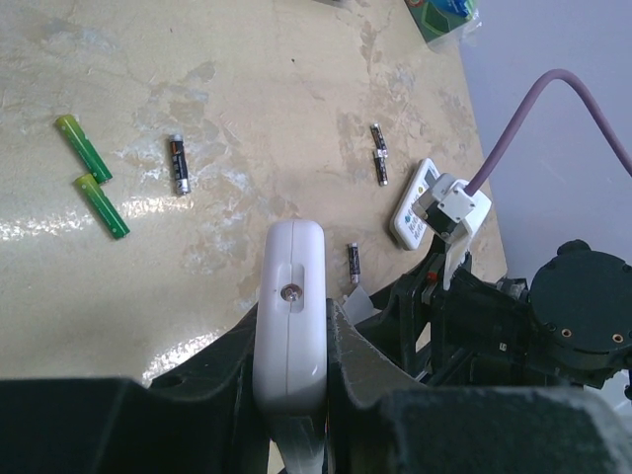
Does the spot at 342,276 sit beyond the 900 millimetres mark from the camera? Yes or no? no
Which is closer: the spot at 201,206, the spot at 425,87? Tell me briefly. The spot at 201,206, by the look of it.
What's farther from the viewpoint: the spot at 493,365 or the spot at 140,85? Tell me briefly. The spot at 493,365, I'd say.
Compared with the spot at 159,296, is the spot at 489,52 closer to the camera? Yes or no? no
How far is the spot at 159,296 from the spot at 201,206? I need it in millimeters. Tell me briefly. Close to 74 millimetres.
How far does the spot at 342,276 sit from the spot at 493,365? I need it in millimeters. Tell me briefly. About 275 millimetres, straight-line.
